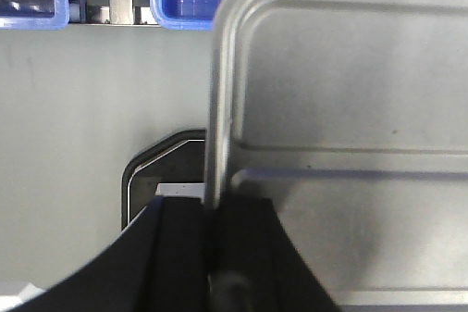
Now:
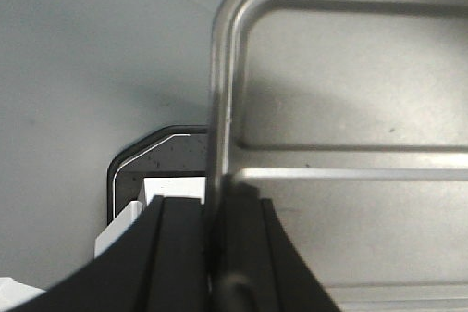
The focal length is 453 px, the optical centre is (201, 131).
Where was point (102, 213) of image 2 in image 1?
[117, 218]
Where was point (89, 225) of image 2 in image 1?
[106, 231]
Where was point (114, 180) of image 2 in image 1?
[128, 185]
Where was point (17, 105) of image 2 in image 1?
[34, 115]
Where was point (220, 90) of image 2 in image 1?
moved
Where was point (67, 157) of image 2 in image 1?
[84, 165]
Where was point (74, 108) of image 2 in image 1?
[89, 117]
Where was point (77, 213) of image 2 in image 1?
[94, 219]
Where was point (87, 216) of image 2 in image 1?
[104, 221]
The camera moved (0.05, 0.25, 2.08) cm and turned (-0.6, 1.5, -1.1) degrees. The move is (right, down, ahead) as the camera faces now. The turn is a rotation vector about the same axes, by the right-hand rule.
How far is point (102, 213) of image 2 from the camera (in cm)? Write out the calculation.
In image 1: (117, 218)
Lens distortion: small
Corrected for the turn = (117, 218) rotated by (0.6, -1.5, 1.1) degrees = (103, 212)
Shift in x = 103 - 102 = 1 px, too small to triangulate
Estimated depth ≈ 102.0 cm
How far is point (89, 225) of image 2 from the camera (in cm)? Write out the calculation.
In image 1: (106, 231)
Lens distortion: small
Corrected for the turn = (106, 231) rotated by (0.6, -1.5, 1.1) degrees = (92, 225)
Shift in x = 92 - 89 = 3 px, too small to triangulate
Estimated depth ≈ 102.2 cm
